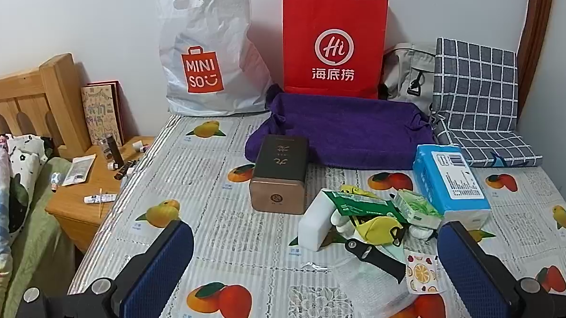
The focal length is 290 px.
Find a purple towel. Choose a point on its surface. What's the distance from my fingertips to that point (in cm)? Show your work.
Where the fingertips would meet: pixel (315, 216), depth ≈ 13.1 cm
Purple towel: pixel (348, 132), depth ≈ 61.9 cm
Forward = object depth - fingertip depth = 61.9 - 13.1 = 48.8 cm
Right of the fingertips ≈ 6.9 cm
Down from the fingertips ≈ -5.1 cm
Straight-line distance = √(forward² + right² + down²) = √(48.8² + 6.9² + (-5.1)²) = 49.5 cm
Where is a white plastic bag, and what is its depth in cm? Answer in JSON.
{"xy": [214, 68], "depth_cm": 55.4}
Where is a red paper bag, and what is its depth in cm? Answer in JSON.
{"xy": [333, 32], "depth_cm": 60.2}
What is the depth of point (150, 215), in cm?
40.2
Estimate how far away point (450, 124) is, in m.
0.634
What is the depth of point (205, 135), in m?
0.588
